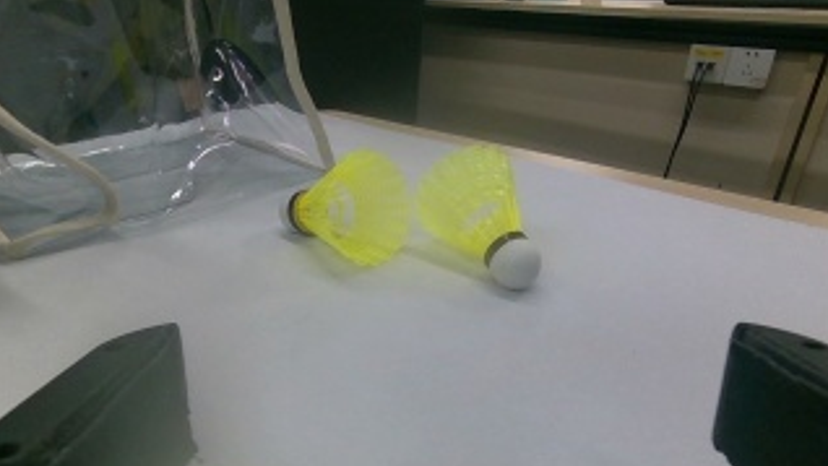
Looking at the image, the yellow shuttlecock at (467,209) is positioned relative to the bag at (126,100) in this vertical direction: down.
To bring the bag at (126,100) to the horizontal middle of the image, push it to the right.
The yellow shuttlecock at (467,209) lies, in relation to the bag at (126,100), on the right side of it in the image.
